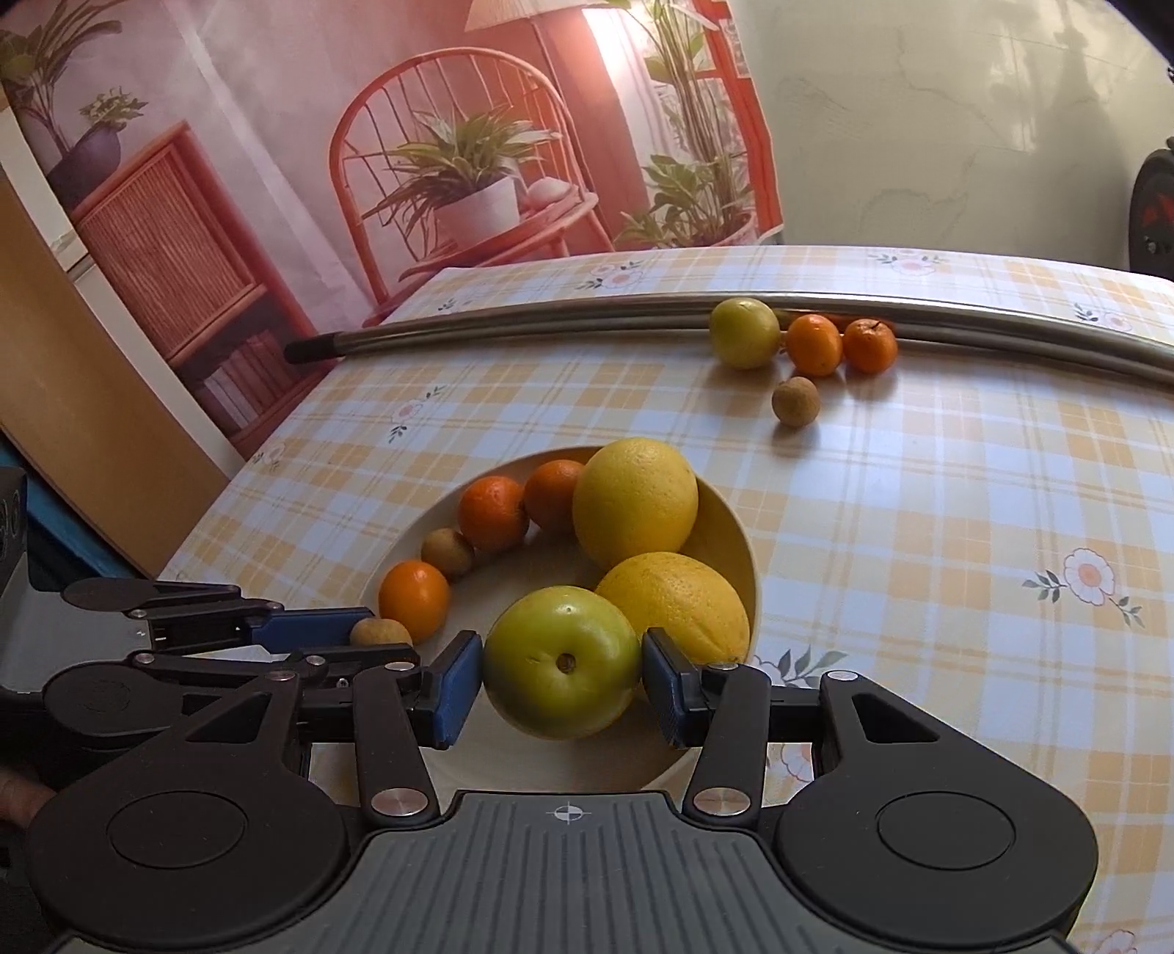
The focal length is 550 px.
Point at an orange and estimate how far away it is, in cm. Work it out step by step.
Pixel: (413, 591)
Edge pixels: (385, 575), (444, 620)
Span in the image = √((444 - 385)² + (620 - 575)²) = 74 px
Real span ≈ 3.7 cm
Distance = focal length · real span / span in the image = 550 · 3.7 / 74 = 27.5 cm
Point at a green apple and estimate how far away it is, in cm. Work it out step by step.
Pixel: (560, 664)
Edge pixels: (562, 585), (562, 739)
Span in the image = 739 - 585 = 154 px
Real span ≈ 3.9 cm
Distance = focal length · real span / span in the image = 550 · 3.9 / 154 = 13.9 cm
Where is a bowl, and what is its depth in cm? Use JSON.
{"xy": [629, 756], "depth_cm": 19.3}
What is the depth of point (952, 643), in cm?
17.7
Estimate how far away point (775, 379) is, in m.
0.318
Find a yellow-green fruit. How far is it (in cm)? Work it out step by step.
Pixel: (633, 501)
Edge pixels: (572, 515), (696, 482)
Span in the image = √((696 - 572)² + (515 - 482)²) = 128 px
Real span ≈ 5.6 cm
Distance = focal length · real span / span in the image = 550 · 5.6 / 128 = 24.1 cm
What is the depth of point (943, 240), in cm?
102.3
